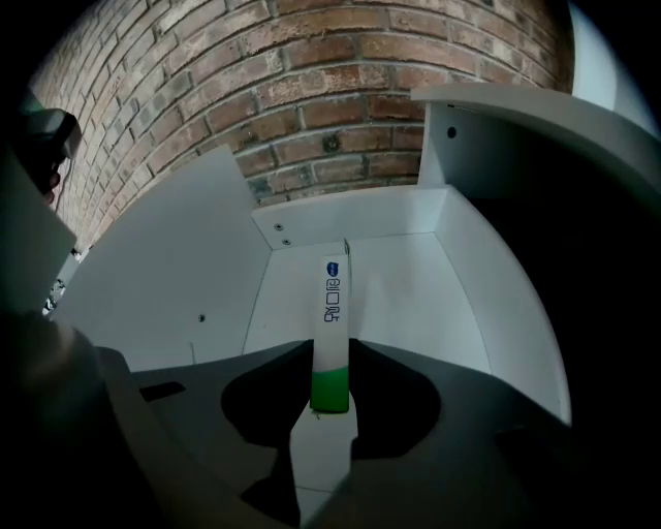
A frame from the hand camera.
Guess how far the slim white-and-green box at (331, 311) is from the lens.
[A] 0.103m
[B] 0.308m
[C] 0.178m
[A] 0.103m
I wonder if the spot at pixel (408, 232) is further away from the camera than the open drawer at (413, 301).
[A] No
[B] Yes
[B] Yes
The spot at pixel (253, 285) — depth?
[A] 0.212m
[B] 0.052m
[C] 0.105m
[A] 0.212m
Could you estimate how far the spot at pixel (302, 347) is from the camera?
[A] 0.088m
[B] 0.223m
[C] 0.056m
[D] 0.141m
[A] 0.088m
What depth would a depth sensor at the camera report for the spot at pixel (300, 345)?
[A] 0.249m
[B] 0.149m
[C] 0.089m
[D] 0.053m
[C] 0.089m
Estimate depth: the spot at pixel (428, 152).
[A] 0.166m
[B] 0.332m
[A] 0.166m
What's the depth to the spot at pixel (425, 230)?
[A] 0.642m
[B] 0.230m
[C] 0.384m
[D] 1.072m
[B] 0.230m
